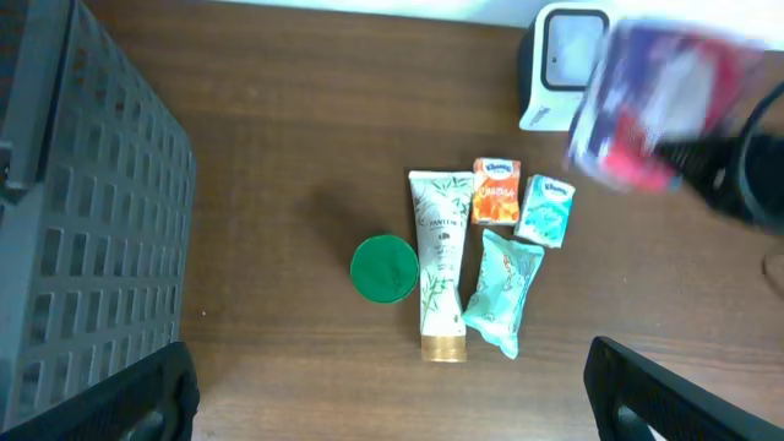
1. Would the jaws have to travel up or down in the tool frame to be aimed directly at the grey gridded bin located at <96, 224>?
down
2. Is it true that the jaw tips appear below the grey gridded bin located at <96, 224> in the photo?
yes
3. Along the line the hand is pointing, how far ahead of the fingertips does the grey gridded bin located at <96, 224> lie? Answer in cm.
17 cm
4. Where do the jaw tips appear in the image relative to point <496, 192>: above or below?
below
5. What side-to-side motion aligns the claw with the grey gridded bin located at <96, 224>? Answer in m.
0.20 m left
